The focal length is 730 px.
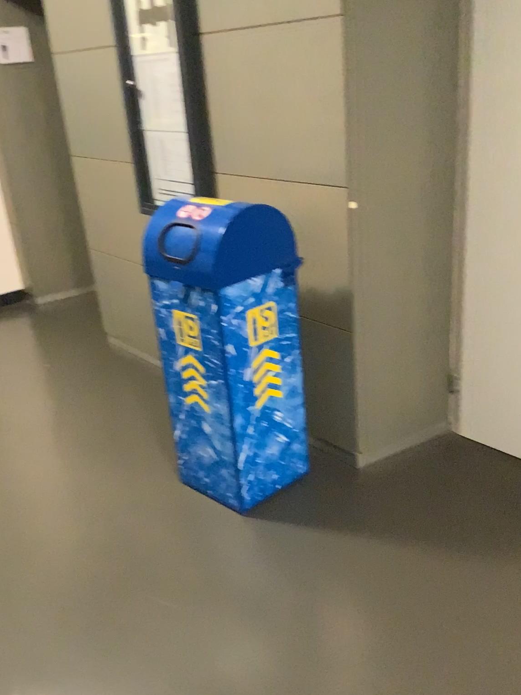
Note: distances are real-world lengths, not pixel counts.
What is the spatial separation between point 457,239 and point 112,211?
1.95 meters

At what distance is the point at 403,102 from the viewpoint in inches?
94.9

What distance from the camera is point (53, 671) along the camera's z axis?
197 centimetres

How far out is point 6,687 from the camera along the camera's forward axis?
6.31ft

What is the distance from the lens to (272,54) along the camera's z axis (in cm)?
253

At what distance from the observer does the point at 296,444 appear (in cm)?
269

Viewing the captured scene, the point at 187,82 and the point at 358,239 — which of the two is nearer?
the point at 358,239

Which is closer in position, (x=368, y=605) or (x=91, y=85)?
(x=368, y=605)

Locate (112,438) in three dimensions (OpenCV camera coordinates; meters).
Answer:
(-0.67, 0.41, 3.24)

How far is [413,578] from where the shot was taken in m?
2.21

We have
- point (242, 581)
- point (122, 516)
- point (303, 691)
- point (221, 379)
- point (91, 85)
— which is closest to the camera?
point (303, 691)

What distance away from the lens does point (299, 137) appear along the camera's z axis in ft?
8.31

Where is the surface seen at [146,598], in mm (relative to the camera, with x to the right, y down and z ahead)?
(-353, 776, 2219)

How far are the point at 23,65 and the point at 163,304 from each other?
9.95 feet

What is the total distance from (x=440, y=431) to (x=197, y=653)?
1444 mm

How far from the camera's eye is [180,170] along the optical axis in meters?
3.22

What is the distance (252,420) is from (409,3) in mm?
1440

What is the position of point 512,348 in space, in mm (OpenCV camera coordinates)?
(924, 6, 2664)

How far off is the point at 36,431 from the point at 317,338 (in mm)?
1438

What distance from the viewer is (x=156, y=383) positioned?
12.4 ft

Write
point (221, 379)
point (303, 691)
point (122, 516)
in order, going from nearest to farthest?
point (303, 691)
point (221, 379)
point (122, 516)

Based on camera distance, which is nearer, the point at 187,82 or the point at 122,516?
the point at 122,516

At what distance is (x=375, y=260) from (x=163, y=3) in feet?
4.55
